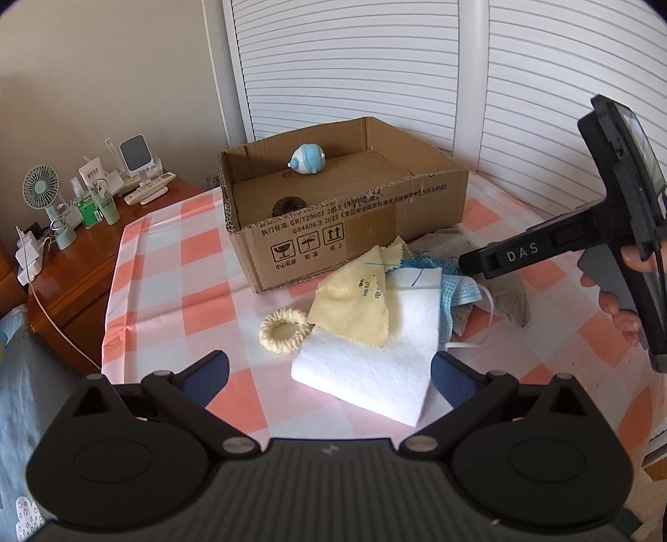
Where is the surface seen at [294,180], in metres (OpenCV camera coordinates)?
(-0.051, -0.141, 0.430)

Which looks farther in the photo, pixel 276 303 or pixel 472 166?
pixel 472 166

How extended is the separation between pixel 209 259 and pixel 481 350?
0.30 meters

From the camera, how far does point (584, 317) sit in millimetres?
225

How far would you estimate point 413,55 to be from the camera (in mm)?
445

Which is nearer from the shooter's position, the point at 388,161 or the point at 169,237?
the point at 169,237

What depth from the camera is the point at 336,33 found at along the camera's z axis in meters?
0.51

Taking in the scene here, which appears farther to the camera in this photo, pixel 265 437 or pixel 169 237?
pixel 169 237

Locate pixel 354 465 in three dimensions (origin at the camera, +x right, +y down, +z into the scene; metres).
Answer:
(0.005, 0.036, 0.051)

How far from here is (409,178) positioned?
26.8cm

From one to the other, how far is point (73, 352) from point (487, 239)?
0.73 meters

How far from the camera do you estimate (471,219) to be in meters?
0.35

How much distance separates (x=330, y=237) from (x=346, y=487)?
0.798 ft

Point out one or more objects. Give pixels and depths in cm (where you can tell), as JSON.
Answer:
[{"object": "yellow cloth", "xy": [358, 304], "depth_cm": 21.5}, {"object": "folded white towel", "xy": [374, 367], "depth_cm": 19.3}, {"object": "cream knitted ring", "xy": [283, 332]}, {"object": "pink-and-white checked cloth", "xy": [175, 292], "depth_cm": 30.6}, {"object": "small fan", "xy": [39, 188]}, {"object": "wooden nightstand", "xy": [83, 259], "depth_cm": 47.7}]

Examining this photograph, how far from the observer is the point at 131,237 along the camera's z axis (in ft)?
1.30

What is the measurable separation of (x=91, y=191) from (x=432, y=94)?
70.2 cm

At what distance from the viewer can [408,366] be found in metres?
0.18

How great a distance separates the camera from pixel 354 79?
56.6cm
